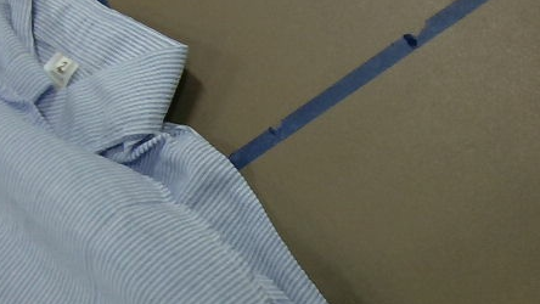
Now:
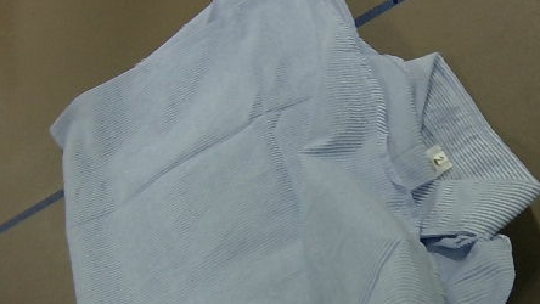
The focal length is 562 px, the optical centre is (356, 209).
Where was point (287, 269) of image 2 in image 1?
out of view
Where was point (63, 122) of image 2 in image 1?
out of view
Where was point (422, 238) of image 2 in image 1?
out of view
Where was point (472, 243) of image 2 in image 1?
out of view
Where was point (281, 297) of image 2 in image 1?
out of view
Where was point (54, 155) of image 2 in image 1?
out of view
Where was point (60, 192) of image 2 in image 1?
out of view
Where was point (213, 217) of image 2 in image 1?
out of view
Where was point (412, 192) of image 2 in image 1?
out of view
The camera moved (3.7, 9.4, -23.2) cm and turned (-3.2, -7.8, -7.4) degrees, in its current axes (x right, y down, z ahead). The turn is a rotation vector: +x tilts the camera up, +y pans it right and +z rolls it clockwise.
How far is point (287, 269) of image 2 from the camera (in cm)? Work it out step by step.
Match in image 1: out of view, so can't triangulate
Depth by eye ≈ 40.5 cm
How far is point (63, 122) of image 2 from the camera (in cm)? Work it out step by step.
Match in image 1: out of view, so can't triangulate
Depth by eye ≈ 57.2 cm
